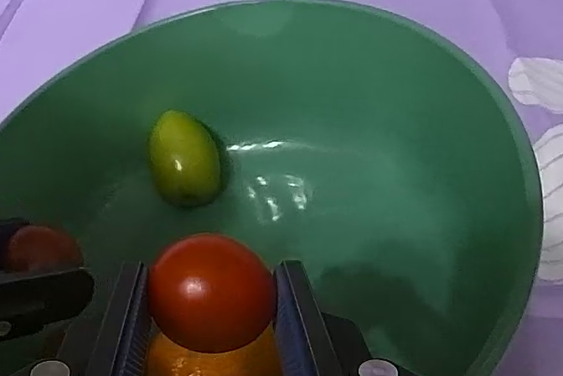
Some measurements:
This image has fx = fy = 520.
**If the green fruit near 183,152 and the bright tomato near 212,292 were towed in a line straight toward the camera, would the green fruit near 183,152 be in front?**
no

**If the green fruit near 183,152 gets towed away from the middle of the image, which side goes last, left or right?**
right

